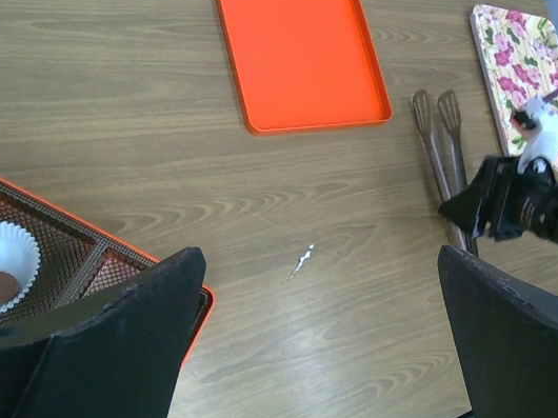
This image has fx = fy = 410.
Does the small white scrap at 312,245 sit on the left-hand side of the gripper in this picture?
yep
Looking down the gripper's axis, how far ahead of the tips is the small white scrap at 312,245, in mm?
185
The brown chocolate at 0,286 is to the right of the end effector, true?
nope
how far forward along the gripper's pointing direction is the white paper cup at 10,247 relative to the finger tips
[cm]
10.5
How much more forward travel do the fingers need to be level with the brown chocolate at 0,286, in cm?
7.7
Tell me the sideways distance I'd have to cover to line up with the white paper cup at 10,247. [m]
0.254 left
